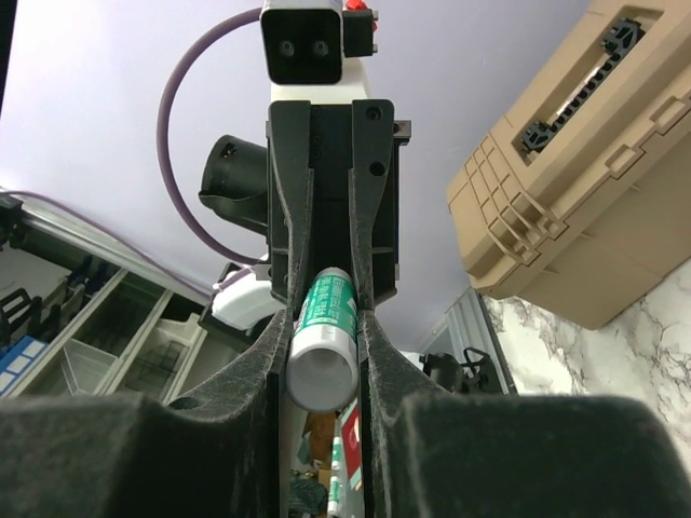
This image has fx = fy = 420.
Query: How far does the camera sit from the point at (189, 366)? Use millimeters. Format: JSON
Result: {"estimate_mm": 2503}
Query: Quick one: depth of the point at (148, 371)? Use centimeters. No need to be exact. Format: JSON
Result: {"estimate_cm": 248}
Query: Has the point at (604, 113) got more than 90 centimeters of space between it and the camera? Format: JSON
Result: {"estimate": false}
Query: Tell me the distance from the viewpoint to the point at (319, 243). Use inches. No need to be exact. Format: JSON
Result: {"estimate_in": 9}
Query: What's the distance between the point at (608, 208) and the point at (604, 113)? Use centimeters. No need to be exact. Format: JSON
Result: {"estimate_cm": 10}
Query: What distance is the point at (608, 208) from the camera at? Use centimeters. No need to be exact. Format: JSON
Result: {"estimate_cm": 43}
